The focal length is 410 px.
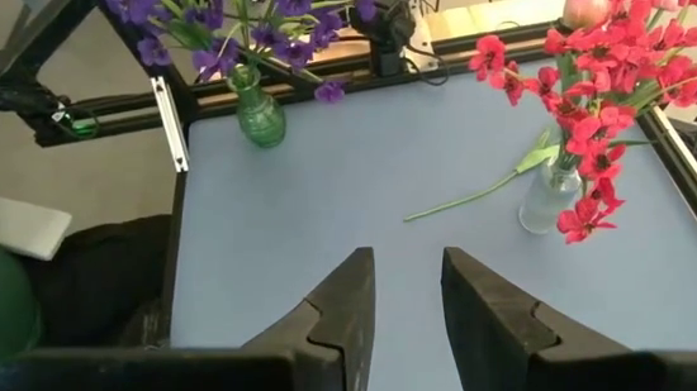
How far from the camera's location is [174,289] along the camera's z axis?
588mm

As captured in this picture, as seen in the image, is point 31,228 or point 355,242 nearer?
point 355,242

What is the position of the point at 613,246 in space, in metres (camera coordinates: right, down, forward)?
(0.352, 0.067, 0.520)

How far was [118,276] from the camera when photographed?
741mm

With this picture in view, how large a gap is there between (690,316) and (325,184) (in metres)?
0.506

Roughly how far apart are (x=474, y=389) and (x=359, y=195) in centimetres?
54.2

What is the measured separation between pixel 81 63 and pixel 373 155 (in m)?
2.243

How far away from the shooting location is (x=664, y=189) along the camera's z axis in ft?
1.794

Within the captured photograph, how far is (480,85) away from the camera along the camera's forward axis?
689 millimetres

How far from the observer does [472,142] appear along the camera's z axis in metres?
0.635

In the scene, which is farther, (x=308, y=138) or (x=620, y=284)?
(x=308, y=138)

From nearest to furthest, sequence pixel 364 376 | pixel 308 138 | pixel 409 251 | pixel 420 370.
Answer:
1. pixel 364 376
2. pixel 420 370
3. pixel 409 251
4. pixel 308 138

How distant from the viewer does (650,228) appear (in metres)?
0.524

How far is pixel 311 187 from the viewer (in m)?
0.639

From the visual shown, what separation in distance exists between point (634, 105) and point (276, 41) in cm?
34.4

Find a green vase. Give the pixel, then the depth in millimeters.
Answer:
(260,111), 628 millimeters

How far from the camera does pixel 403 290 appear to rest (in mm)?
536

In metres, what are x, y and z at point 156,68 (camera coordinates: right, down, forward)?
(-0.296, -0.196, 0.645)
